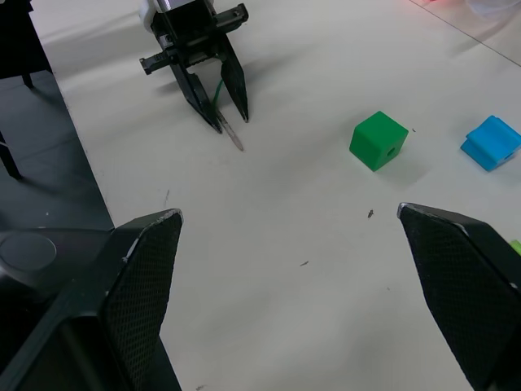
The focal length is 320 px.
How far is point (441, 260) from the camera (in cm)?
8.0
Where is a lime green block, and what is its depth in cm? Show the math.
Position in the image: (378, 138)
Endpoints: (360, 159), (394, 120)
Size in pixels = √((394 - 360)² + (159 - 120)²) = 52 px
Physical size ≈ 3.8 cm
Distance from the camera = focal length · physical size / size in pixels = 320 · 3.8 / 52 = 23.4 cm
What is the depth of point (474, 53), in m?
0.336
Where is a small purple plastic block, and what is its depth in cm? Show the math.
Position in the image: (492, 144)
Endpoints: (476, 129), (510, 158)
Size in pixels = √((510 - 476)² + (158 - 129)²) = 45 px
Physical size ≈ 3.3 cm
Distance from the camera = focal length · physical size / size in pixels = 320 · 3.3 / 45 = 23.5 cm
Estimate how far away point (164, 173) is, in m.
0.261
